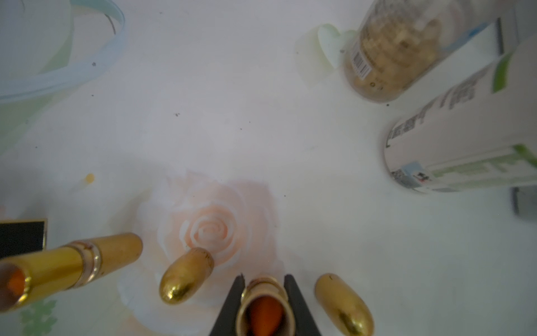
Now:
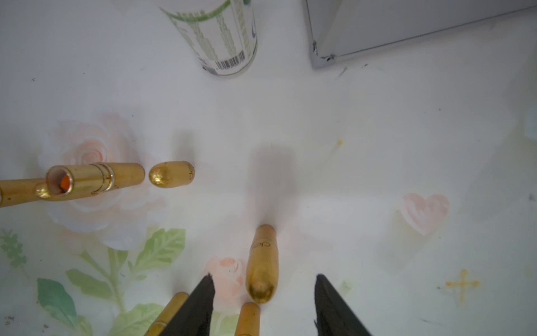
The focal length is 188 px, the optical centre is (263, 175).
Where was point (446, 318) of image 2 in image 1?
out of view
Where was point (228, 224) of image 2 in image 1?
out of view
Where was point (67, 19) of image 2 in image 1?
[243, 70]
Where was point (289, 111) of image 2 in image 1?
[481, 257]
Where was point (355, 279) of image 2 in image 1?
out of view
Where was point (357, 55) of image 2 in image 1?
out of view
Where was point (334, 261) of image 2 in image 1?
out of view
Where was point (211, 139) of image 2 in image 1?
[377, 259]
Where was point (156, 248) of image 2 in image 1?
out of view
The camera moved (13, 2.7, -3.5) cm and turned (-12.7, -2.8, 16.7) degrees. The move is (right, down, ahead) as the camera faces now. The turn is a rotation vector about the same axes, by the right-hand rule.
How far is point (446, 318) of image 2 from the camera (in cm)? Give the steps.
Match in image 1: out of view, so can't triangulate
Depth by eye ≈ 16.0 cm
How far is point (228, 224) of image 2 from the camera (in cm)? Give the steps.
Match in image 1: out of view, so can't triangulate
Depth by eye ≈ 16.2 cm
